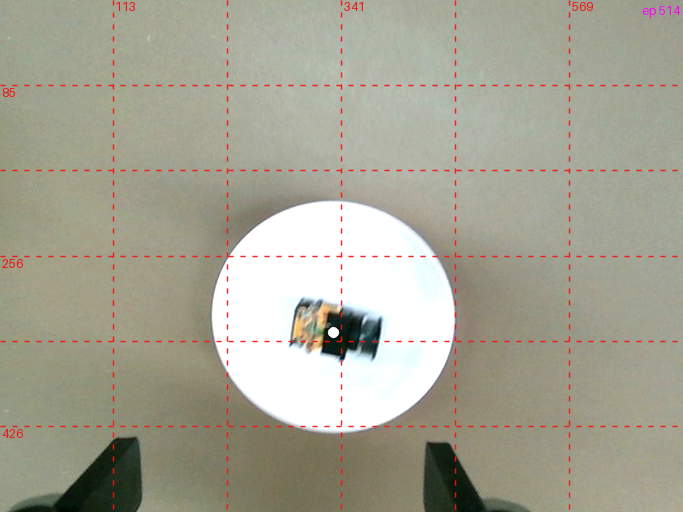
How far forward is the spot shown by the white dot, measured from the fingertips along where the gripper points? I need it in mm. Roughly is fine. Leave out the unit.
196

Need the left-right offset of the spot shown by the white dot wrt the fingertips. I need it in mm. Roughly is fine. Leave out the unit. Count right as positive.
24

